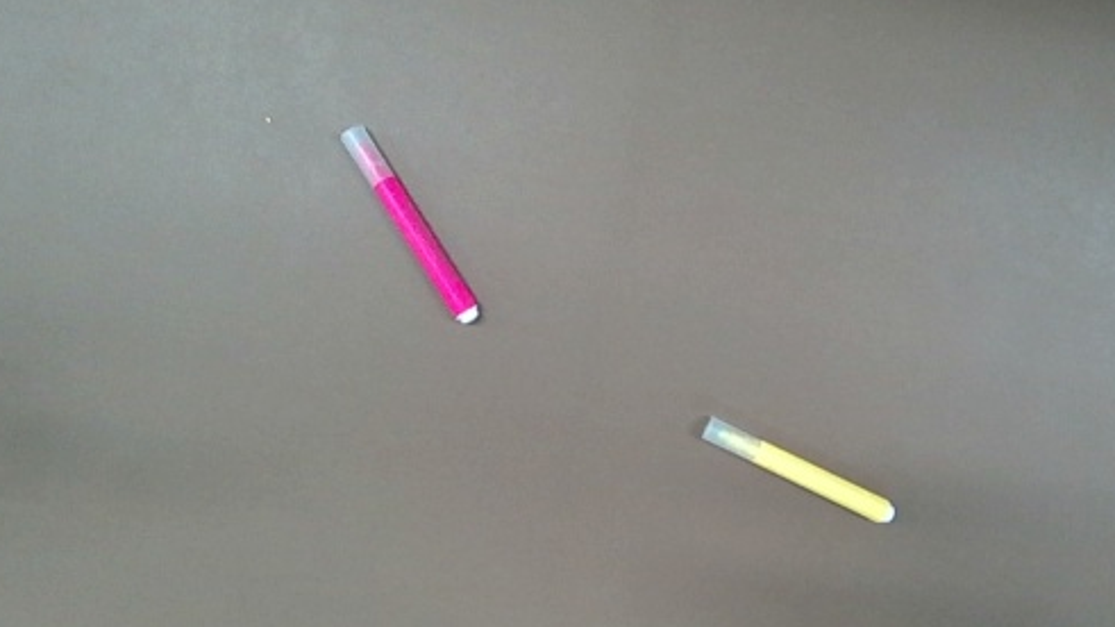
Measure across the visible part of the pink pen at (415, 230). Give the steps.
Real size ≈ 13.7 cm
Opposite edges: (350, 128), (473, 321)
Apparent size = √((473 - 350)² + (321 - 128)²) = 229 px
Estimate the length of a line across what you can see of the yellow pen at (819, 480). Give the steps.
Real size ≈ 13.6 cm
Opposite edges: (705, 427), (894, 516)
Apparent size = √((894 - 705)² + (516 - 427)²) = 209 px
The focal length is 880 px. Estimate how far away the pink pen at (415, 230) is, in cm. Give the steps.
Depth = focal length × real size / apparent size = 880 × 13.7 / 229 = 52.6 cm
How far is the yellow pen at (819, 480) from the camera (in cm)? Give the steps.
Depth = focal length × real size / apparent size = 880 × 13.6 / 209 = 57.3 cm
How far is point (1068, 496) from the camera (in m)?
0.570
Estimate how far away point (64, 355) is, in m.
0.547
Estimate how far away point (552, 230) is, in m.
0.541
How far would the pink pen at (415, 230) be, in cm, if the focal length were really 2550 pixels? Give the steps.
Depth = focal length × real size / apparent size = 2550 × 13.7 / 229 = 152.6 cm
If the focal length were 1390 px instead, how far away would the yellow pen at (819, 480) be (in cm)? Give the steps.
Depth = focal length × real size / apparent size = 1390 × 13.6 / 209 = 90.4 cm
